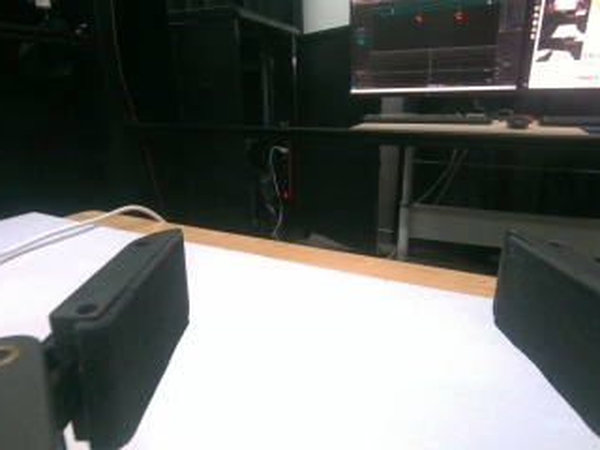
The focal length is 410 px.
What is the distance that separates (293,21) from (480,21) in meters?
1.110

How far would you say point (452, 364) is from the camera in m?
0.299

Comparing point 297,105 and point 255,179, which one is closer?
point 255,179

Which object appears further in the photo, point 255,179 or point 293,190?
point 293,190

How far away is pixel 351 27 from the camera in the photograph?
5.436 ft

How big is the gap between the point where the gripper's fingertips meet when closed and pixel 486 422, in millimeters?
204

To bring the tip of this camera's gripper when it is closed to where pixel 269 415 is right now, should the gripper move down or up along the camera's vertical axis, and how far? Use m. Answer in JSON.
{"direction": "down", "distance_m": 0.112}

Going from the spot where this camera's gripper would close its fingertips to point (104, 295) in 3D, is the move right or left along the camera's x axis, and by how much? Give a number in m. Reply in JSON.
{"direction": "left", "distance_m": 0.041}

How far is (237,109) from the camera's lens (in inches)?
67.76

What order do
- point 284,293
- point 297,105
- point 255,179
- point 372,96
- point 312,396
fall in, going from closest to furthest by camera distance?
point 312,396 < point 284,293 < point 372,96 < point 255,179 < point 297,105

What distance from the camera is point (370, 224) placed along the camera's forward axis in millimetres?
2229

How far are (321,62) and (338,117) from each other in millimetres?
298

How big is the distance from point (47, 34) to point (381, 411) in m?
1.552

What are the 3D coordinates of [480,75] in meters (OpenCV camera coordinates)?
(0.686, -0.566, 1.545)

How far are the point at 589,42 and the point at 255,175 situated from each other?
140.8cm

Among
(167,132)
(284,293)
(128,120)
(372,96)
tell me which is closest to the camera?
(284,293)

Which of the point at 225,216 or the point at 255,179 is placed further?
the point at 255,179

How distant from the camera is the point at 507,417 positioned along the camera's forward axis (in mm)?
250

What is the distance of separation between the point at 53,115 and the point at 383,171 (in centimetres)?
148.4

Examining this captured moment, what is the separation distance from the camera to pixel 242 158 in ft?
5.705

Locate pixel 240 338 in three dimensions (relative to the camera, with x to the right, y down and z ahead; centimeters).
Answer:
(-4.8, 9.3, 33.3)

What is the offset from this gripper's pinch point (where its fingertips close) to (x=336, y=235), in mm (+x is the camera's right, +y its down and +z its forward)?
(205, 53, 2271)

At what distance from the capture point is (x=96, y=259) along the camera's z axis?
0.492 metres

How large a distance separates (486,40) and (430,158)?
79.3cm

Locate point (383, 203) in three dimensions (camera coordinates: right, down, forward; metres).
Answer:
(0.440, -0.114, 2.162)

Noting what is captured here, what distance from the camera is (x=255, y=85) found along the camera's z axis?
5.978 ft

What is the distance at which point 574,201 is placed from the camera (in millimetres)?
1975
